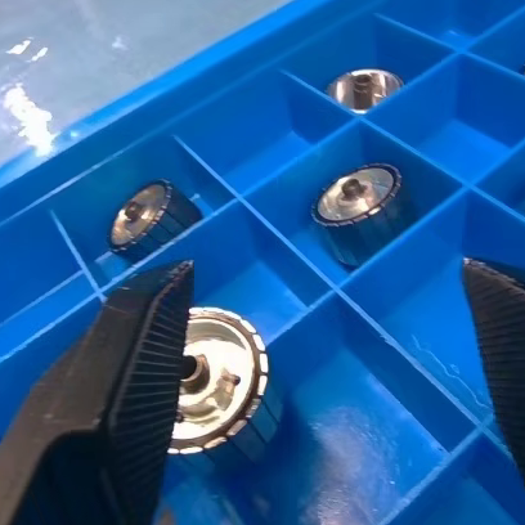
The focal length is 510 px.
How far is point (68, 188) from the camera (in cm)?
17.9
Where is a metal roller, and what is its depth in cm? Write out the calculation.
Pixel: (229, 412)
Edge pixels: (219, 468), (242, 318)
Size in the image = √((242 - 219)² + (468 - 318)²) = 152 px
True size ≈ 3.8 cm
Distance from the camera = focal length · true size / size in the image = 510 · 3.8 / 152 = 12.8 cm
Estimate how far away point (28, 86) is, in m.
0.326
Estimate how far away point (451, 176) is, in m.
0.165
